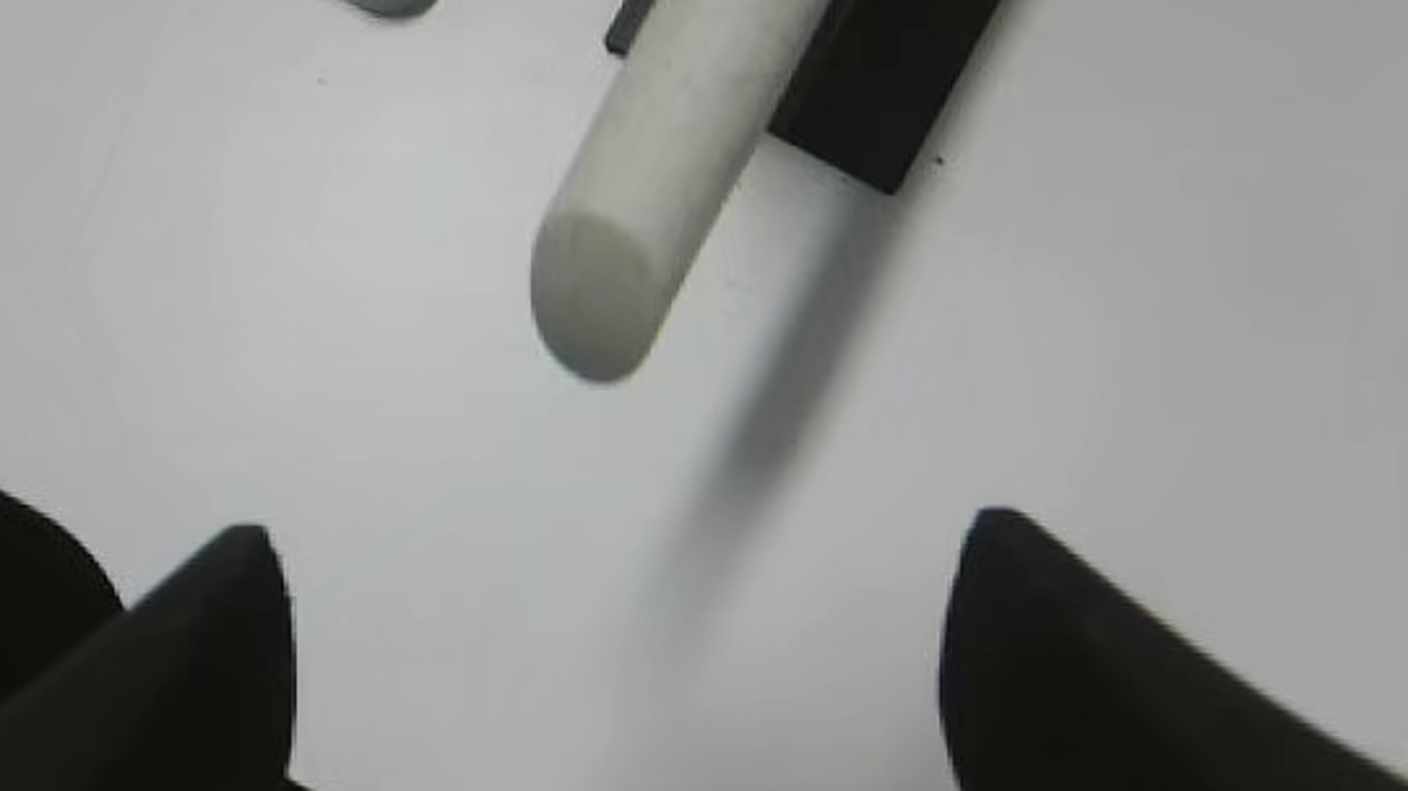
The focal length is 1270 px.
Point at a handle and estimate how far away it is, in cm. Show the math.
Pixel: (709, 71)
Endpoints: (649, 20), (783, 90)
Apparent span = √((783 − 649)² + (90 − 20)²) = 151 px
Real span ≈ 1.9 cm
Distance from the camera = focal length × real span / apparent span = 1270 × 1.9 / 151 = 16.0 cm
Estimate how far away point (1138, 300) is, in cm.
29.7
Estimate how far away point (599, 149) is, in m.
0.151
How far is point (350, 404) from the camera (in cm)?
29.6
